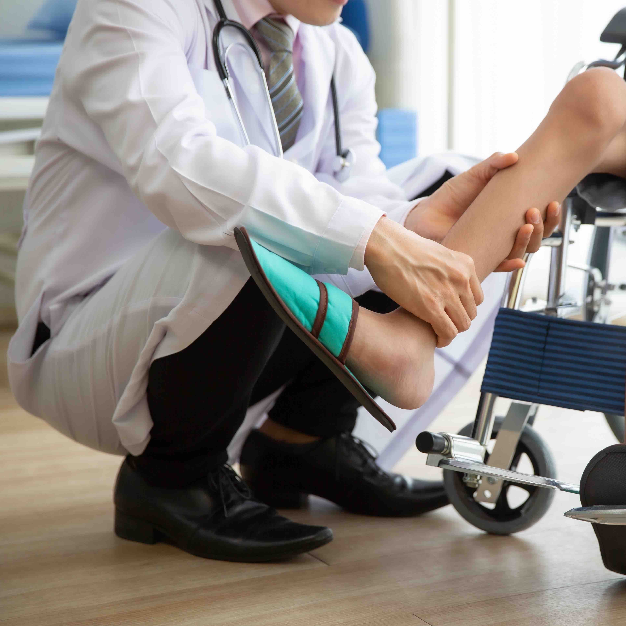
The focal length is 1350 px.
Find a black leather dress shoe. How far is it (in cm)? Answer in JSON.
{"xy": [209, 518], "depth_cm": 168.0}
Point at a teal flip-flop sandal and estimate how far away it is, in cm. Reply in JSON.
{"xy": [310, 313], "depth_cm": 139.7}
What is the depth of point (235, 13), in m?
1.72
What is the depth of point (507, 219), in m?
1.54
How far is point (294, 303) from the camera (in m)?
1.38
